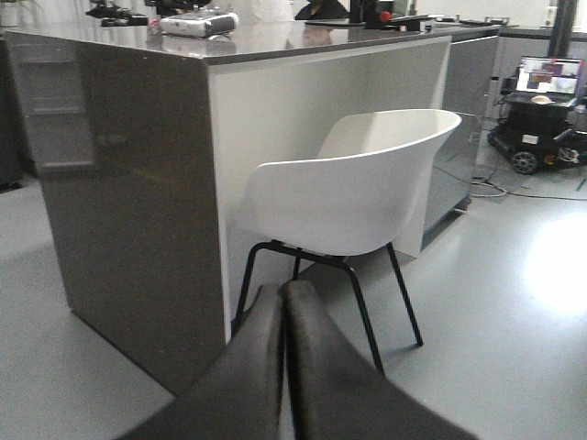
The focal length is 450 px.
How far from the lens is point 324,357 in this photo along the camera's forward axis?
0.264ft

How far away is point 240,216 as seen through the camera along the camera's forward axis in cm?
112.9

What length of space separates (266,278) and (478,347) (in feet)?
2.36

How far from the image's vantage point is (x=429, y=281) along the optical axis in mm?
1792

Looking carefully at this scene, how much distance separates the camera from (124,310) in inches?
51.28

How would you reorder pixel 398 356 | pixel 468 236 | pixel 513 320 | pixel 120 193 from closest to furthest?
pixel 120 193, pixel 398 356, pixel 513 320, pixel 468 236

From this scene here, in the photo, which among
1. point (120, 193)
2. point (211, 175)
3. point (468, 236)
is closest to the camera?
point (211, 175)

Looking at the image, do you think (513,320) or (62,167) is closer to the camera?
(62,167)

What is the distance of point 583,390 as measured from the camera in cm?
129.8

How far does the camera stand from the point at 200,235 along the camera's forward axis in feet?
3.16

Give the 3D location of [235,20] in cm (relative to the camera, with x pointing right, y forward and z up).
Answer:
(-12.2, 116.3, 45.7)

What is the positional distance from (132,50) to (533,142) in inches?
109.71

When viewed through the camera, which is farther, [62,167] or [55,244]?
[55,244]

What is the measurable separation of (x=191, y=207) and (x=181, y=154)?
11.5 cm

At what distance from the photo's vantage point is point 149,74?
89.2 cm

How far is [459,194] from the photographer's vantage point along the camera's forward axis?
228.2 centimetres

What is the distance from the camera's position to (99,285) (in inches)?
53.50

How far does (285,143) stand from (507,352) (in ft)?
3.14

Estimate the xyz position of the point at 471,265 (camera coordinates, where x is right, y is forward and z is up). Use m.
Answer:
(0.795, 1.919, -0.278)

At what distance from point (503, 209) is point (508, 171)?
0.67 metres

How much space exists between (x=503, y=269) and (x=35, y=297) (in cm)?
182.1

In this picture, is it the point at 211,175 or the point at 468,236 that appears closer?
the point at 211,175

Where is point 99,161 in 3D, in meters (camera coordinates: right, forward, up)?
(-0.454, 1.127, 0.093)
